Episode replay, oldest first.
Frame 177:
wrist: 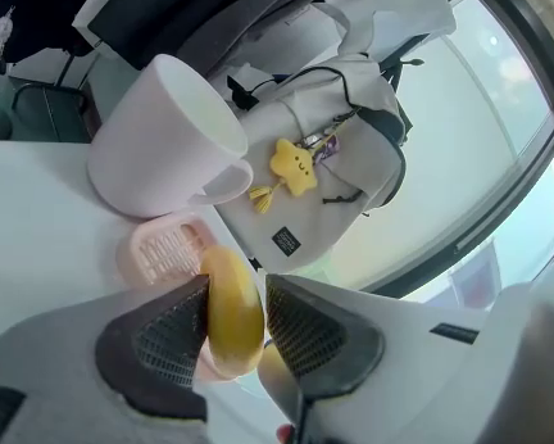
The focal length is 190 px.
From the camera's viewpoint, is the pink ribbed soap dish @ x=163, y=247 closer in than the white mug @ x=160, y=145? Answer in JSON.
{"result": false}
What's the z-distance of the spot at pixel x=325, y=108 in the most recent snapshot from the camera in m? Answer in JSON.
{"result_m": 0.29}
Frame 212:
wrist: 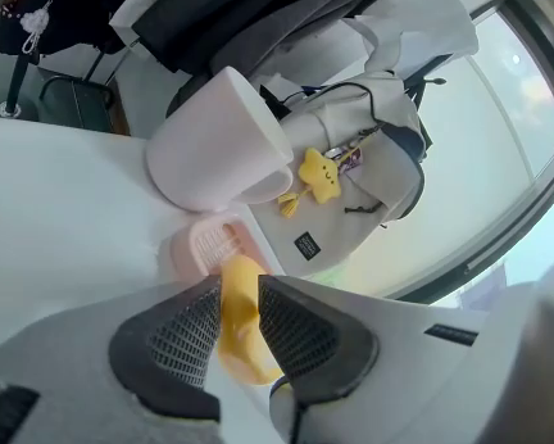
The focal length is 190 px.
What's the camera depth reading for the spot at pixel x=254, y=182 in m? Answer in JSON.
{"result_m": 0.14}
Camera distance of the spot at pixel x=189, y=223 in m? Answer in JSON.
{"result_m": 0.14}
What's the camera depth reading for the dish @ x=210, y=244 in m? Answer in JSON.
{"result_m": 0.15}
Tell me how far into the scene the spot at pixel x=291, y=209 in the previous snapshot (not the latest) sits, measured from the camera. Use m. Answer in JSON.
{"result_m": 0.31}
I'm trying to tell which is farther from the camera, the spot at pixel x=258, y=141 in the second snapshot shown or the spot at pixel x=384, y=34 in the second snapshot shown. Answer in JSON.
{"result": "spot at pixel x=384, y=34 in the second snapshot shown"}
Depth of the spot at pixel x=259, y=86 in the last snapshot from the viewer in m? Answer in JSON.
{"result_m": 0.35}
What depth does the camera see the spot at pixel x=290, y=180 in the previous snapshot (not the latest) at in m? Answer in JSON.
{"result_m": 0.28}
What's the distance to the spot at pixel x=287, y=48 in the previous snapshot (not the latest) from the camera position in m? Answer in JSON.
{"result_m": 0.48}
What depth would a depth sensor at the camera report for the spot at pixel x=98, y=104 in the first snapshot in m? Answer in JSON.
{"result_m": 0.67}
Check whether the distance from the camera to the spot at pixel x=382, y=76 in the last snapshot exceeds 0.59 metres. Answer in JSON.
{"result": false}
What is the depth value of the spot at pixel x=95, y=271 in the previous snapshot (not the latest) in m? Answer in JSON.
{"result_m": 0.08}
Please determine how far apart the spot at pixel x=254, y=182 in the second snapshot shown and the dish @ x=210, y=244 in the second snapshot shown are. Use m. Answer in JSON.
{"result_m": 0.06}
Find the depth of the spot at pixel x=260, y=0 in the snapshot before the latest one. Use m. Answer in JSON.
{"result_m": 0.23}
